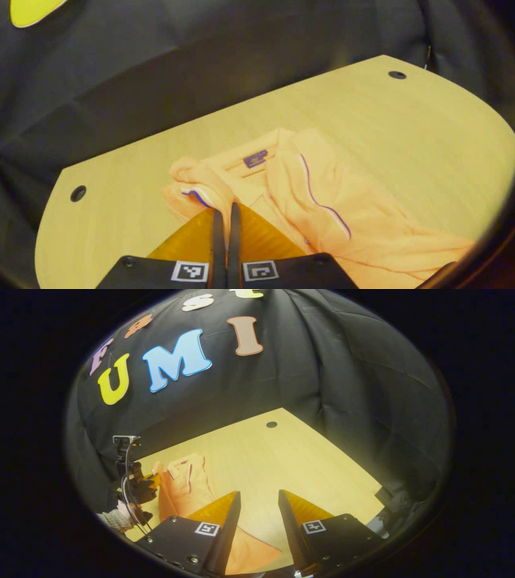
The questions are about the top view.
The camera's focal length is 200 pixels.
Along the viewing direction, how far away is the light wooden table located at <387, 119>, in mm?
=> 321
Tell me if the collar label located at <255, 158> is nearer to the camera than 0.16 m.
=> Nope.
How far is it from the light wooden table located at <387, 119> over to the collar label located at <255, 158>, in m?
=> 0.26
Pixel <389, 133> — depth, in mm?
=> 293
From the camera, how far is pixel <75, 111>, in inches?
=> 14
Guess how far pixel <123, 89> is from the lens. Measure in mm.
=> 389
